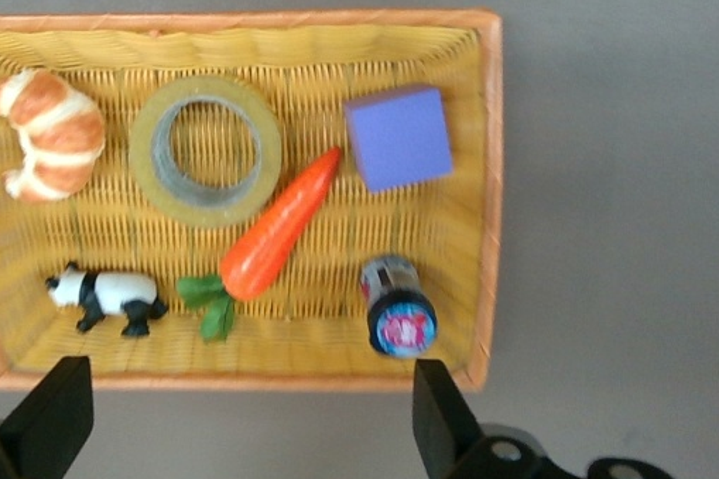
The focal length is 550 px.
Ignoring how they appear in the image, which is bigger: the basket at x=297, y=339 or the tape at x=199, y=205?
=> the basket
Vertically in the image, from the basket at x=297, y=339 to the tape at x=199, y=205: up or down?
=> up
